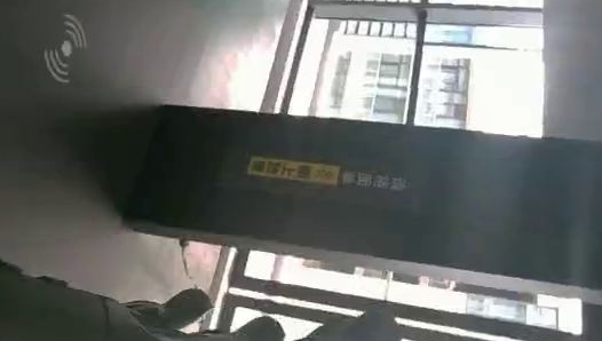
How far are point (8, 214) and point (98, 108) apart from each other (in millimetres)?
140

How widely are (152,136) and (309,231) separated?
0.696ft

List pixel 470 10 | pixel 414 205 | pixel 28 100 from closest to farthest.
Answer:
pixel 28 100
pixel 414 205
pixel 470 10

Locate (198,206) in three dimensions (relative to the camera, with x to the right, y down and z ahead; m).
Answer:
(-0.103, 0.036, 0.488)

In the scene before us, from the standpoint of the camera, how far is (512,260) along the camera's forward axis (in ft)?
1.413

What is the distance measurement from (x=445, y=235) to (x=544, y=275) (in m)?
0.084

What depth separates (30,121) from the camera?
35.0 centimetres

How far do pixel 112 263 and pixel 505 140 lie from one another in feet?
1.335

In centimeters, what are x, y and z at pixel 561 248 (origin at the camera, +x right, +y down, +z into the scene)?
(22.0, 6.7, 43.0)

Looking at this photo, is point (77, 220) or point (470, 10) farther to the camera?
point (470, 10)

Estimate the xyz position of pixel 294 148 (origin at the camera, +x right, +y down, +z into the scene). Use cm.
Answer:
(-0.7, -2.2, 50.7)

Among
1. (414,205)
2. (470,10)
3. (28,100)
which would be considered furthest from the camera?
(470,10)

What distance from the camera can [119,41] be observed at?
0.464 meters

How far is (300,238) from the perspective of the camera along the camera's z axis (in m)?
0.461

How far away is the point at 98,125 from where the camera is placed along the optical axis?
17.43 inches

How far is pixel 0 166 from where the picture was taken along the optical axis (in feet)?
1.061

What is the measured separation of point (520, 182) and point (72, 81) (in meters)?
0.398

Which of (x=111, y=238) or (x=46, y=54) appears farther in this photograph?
(x=111, y=238)

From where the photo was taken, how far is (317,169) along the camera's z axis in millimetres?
492

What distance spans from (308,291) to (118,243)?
2.456 meters

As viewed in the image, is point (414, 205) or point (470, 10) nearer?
point (414, 205)

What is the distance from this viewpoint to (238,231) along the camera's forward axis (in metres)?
0.471

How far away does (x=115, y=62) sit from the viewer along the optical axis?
461 mm
